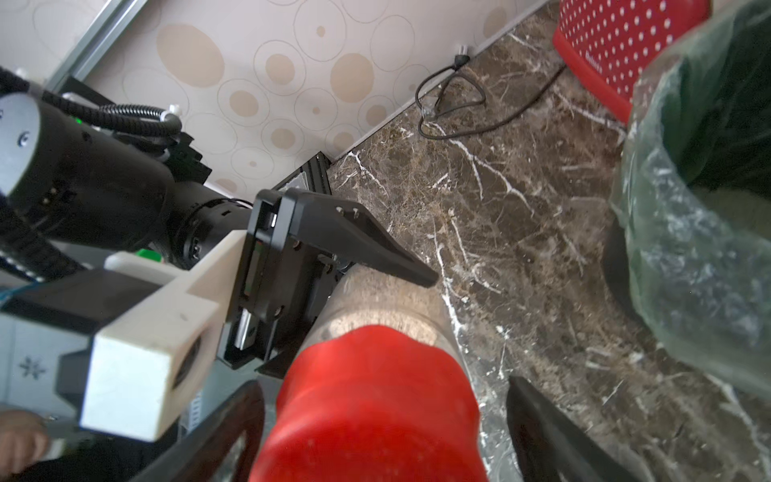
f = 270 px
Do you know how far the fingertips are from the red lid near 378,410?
1.3 in

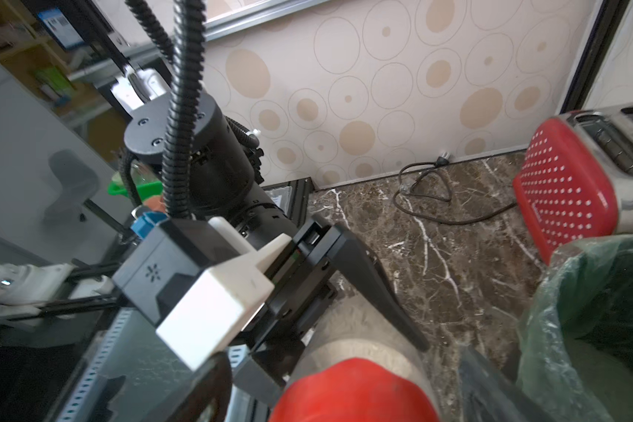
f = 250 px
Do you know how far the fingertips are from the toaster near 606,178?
17.5 in

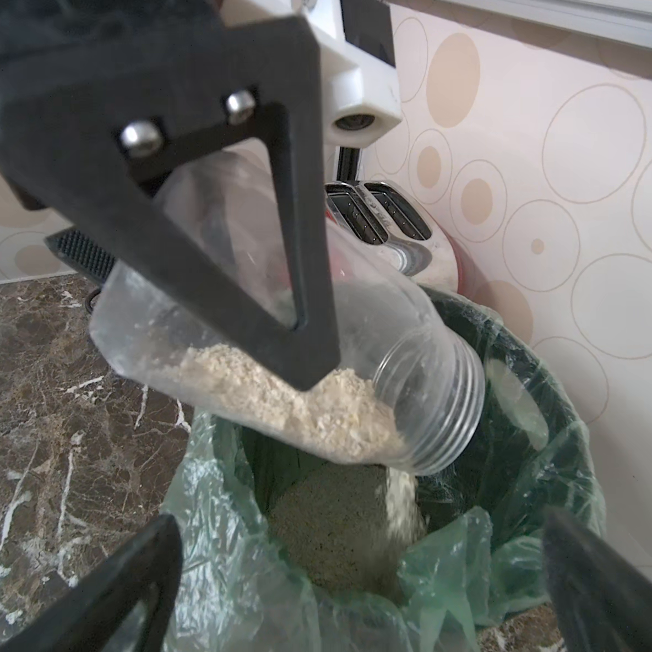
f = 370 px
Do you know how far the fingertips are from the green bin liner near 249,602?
2.4 in

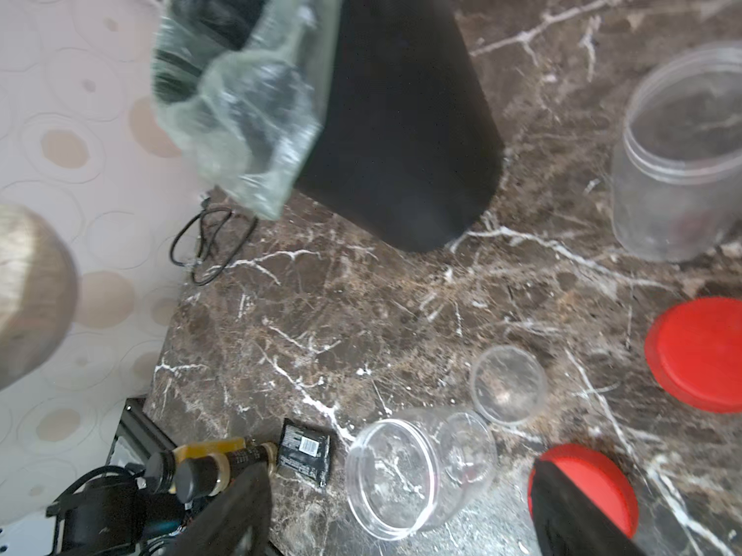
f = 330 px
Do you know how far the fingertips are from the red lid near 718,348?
9.1 in

